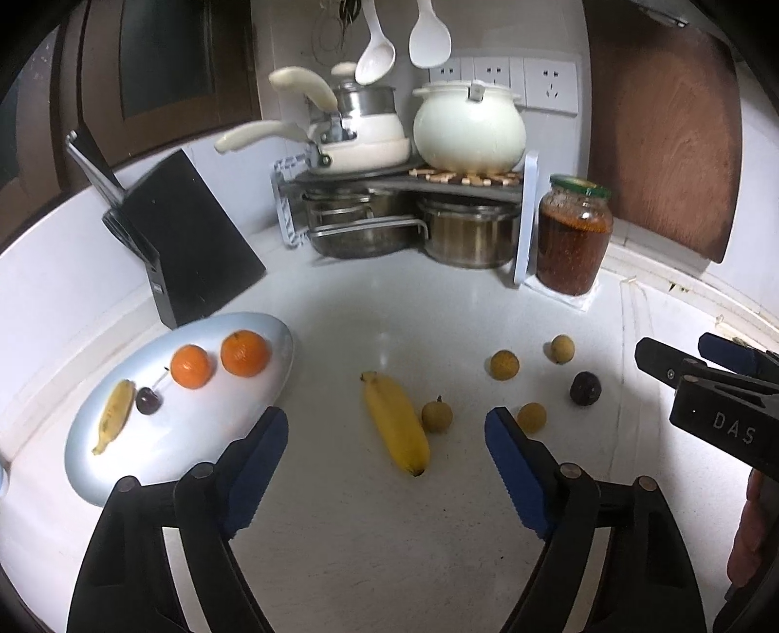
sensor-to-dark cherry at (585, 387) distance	0.206 m
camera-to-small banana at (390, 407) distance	0.210 m
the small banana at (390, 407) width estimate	0.029 m
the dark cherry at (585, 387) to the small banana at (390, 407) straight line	0.163 m
